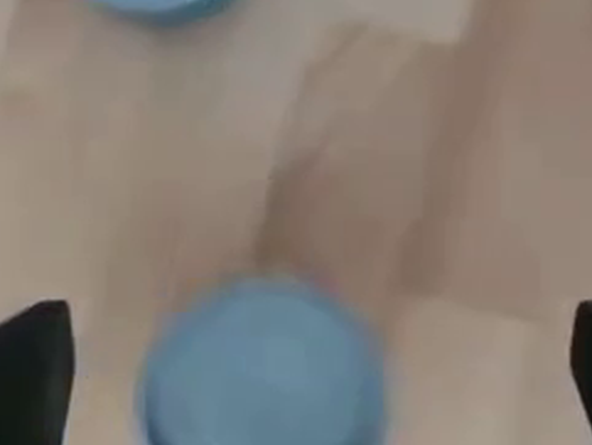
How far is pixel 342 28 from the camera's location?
0.830ft

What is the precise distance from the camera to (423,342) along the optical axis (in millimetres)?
261

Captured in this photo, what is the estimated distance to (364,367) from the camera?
0.683 ft

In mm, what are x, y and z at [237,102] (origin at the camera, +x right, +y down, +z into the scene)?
(-19, -39, 253)

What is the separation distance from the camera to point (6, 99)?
24.8 cm

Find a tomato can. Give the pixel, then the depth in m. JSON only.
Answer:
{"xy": [261, 399], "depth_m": 0.209}

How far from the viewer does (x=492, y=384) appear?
26.4 centimetres

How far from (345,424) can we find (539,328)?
0.09m

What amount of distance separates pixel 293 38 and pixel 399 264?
80 millimetres

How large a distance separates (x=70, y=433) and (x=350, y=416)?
0.330 feet

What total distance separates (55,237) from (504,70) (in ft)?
0.50

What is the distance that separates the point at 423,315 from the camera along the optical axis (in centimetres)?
26.1

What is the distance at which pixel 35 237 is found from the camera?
251 mm

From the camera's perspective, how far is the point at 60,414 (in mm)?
100

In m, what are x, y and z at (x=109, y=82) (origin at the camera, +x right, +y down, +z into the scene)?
(-0.060, -0.045, 0.250)
